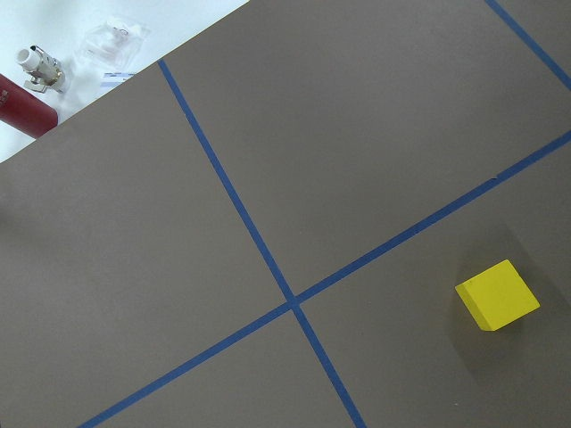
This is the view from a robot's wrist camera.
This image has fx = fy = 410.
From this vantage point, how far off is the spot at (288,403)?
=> Roughly 0.457 m.
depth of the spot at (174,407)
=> Roughly 0.482 m.
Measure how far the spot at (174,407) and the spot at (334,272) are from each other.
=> Roughly 0.244 m.
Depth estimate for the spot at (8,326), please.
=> Roughly 0.552 m.
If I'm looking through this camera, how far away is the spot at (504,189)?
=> Roughly 0.462 m.
